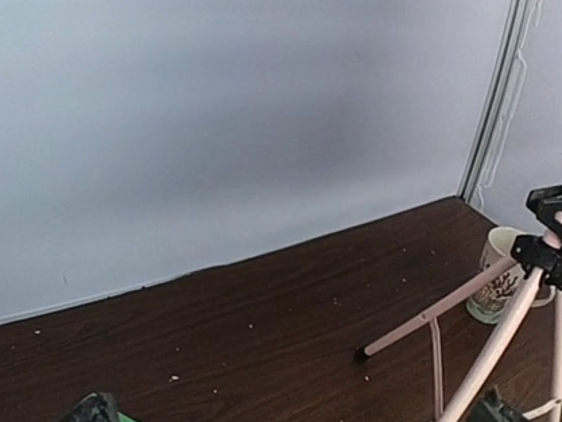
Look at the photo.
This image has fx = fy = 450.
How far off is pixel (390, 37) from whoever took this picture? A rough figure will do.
0.68 meters.
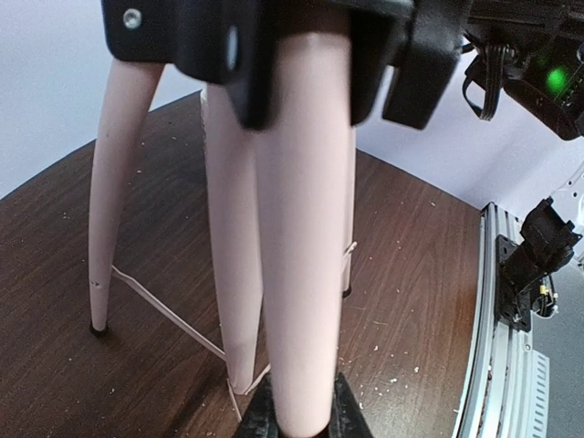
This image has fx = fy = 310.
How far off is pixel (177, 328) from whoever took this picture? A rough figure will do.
0.28 meters.
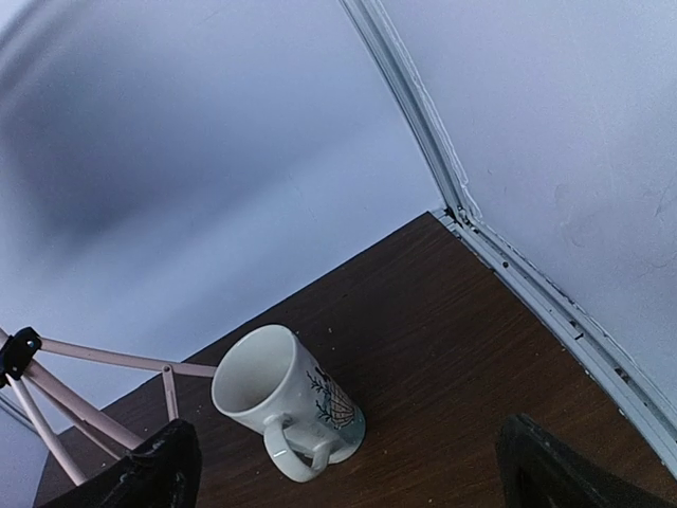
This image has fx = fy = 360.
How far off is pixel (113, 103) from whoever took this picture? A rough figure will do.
0.42 meters.
